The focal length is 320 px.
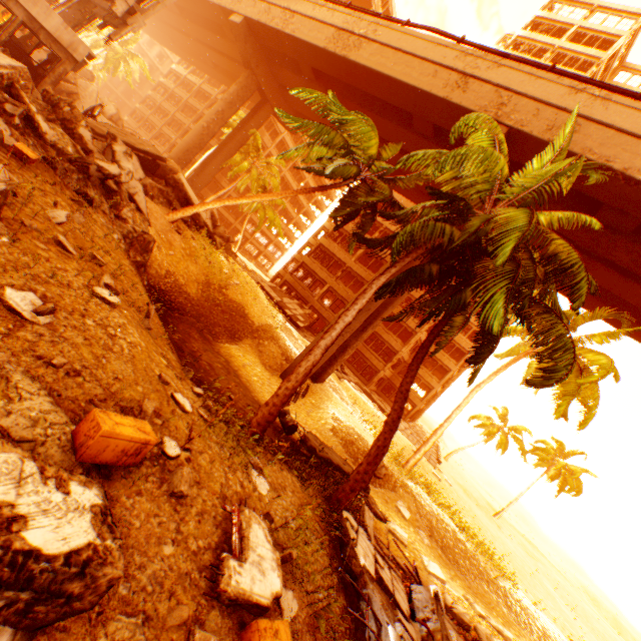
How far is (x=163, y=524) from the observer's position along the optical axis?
358 centimetres

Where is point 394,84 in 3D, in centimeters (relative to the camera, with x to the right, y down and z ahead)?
(443, -1420, 1930)

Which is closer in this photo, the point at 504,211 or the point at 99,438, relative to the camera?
the point at 99,438

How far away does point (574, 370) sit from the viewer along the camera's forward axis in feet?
57.6

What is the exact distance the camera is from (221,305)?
748 inches

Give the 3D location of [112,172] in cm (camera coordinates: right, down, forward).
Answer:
(-642, -457, 991)

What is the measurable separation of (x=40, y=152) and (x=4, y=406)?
8564 millimetres

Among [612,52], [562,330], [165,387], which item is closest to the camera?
[165,387]

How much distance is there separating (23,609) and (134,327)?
183 inches

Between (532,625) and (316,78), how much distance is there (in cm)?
3757

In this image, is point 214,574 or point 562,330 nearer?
point 214,574

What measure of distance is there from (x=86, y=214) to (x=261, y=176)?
1105 inches

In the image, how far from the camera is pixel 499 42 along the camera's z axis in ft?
144

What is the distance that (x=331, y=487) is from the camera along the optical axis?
29.9ft

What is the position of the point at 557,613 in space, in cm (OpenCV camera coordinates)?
(1525, 1887, 2064)

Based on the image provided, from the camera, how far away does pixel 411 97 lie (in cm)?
1908

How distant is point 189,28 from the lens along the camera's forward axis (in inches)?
1452

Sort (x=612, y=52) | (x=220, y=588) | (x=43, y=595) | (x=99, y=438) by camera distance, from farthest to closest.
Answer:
(x=612, y=52) → (x=220, y=588) → (x=99, y=438) → (x=43, y=595)

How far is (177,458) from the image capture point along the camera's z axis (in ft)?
14.4

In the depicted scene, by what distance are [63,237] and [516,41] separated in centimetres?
5180

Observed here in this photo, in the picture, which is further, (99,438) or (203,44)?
(203,44)

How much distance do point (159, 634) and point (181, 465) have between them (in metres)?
1.80

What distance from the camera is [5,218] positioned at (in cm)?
510
